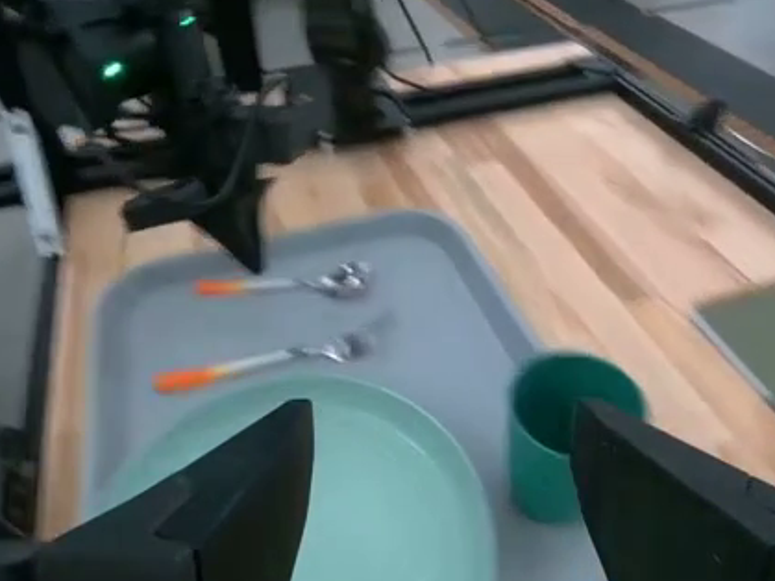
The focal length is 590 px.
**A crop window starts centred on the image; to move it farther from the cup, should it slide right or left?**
left

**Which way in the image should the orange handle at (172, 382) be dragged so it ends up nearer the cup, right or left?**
right

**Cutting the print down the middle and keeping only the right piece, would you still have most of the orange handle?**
no

